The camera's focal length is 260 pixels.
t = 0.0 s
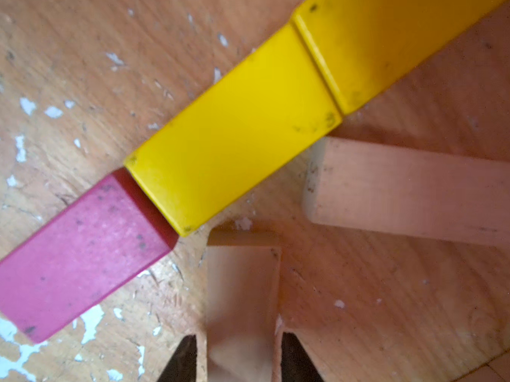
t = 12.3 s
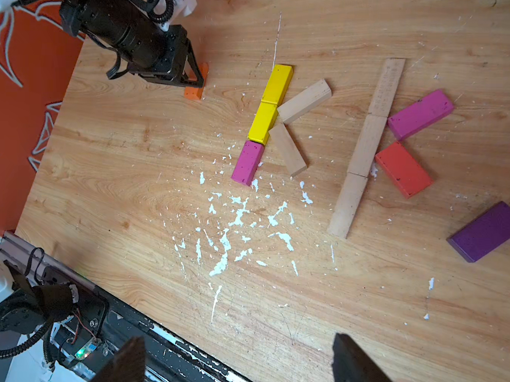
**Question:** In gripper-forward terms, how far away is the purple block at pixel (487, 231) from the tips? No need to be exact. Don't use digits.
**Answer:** sixteen centimetres

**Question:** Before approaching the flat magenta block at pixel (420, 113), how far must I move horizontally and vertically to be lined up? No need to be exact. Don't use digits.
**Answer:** twenty-one centimetres right, then four centimetres up

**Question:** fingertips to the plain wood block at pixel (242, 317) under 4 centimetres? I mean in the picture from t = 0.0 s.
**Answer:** yes

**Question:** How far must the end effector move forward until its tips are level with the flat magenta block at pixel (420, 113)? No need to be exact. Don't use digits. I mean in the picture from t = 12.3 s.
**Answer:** twenty-six centimetres

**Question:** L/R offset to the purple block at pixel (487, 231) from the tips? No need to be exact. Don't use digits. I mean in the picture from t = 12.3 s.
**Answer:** twenty-five centimetres right

